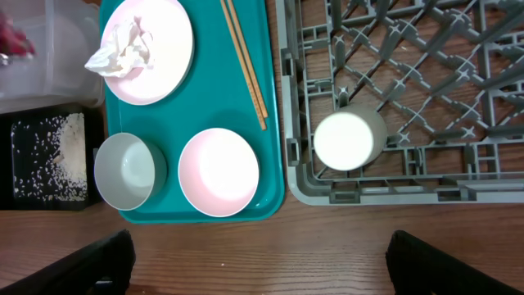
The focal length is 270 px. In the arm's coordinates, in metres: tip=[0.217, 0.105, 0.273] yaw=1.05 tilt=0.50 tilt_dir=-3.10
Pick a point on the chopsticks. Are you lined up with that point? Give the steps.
Chopsticks: at (243, 61)
Where the gripper would land: (318, 171)
Error right in the picture: about -0.109 m
Error up in the picture: about 0.158 m
Picture right, in the arm's axes = (cos(yaw), sin(yaw)) = (cos(1.05), sin(1.05)) = (0.498, 0.867)
Picture up, in the arm's axes = (-sin(yaw), cos(yaw)) = (-0.867, 0.498)
Move = error right * picture right + error up * picture up = -0.109 * (0.498, 0.867) + 0.158 * (-0.867, 0.498) = (-0.191, -0.016) m
New position = tip + move = (0.217, 0.105) + (-0.191, -0.016) = (0.026, 0.089) m
Distance to move = sqrt((-0.191)^2 + (-0.016)^2) = 0.192 m
Lined up (within 0.02 m)? 0.192 >= 0.02, so no
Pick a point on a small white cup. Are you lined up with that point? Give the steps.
Small white cup: at (350, 138)
Where the gripper would land: (318, 171)
Error right in the picture: about 0.038 m
Error up in the picture: about 0.041 m
Picture right, in the arm's axes = (cos(yaw), sin(yaw)) = (cos(1.05), sin(1.05)) = (0.498, 0.867)
Picture up, in the arm's axes = (-sin(yaw), cos(yaw)) = (-0.867, 0.498)
Move = error right * picture right + error up * picture up = 0.038 * (0.498, 0.867) + 0.041 * (-0.867, 0.498) = (-0.017, 0.053) m
New position = tip + move = (0.217, 0.105) + (-0.017, 0.053) = (0.200, 0.158) m
Distance to move = sqrt((-0.017)^2 + 0.053^2) = 0.056 m
Lined up (within 0.02 m)? 0.056 >= 0.02, so no
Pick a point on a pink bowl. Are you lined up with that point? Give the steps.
Pink bowl: at (219, 170)
Where the gripper would land: (318, 171)
Error right in the picture: about -0.144 m
Error up in the picture: about -0.002 m
Picture right, in the arm's axes = (cos(yaw), sin(yaw)) = (cos(1.05), sin(1.05)) = (0.498, 0.867)
Picture up, in the arm's axes = (-sin(yaw), cos(yaw)) = (-0.867, 0.498)
Move = error right * picture right + error up * picture up = -0.144 * (0.498, 0.867) + (-0.002) * (-0.867, 0.498) = (-0.070, -0.126) m
New position = tip + move = (0.217, 0.105) + (-0.070, -0.126) = (0.147, -0.021) m
Distance to move = sqrt((-0.070)^2 + (-0.126)^2) = 0.144 m
Lined up (within 0.02 m)? 0.144 >= 0.02, so no
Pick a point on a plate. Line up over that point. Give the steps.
Plate: at (167, 41)
Where the gripper would land: (318, 171)
Error right in the picture: about -0.243 m
Error up in the picture: about 0.204 m
Picture right, in the arm's axes = (cos(yaw), sin(yaw)) = (cos(1.05), sin(1.05)) = (0.498, 0.867)
Picture up, in the arm's axes = (-sin(yaw), cos(yaw)) = (-0.867, 0.498)
Move = error right * picture right + error up * picture up = -0.243 * (0.498, 0.867) + 0.204 * (-0.867, 0.498) = (-0.298, -0.109) m
New position = tip + move = (0.217, 0.105) + (-0.298, -0.109) = (-0.081, -0.004) m
Distance to move = sqrt((-0.298)^2 + (-0.109)^2) = 0.317 m
Lined up before the move (within 0.02 m)? 0.317 >= 0.02, so no
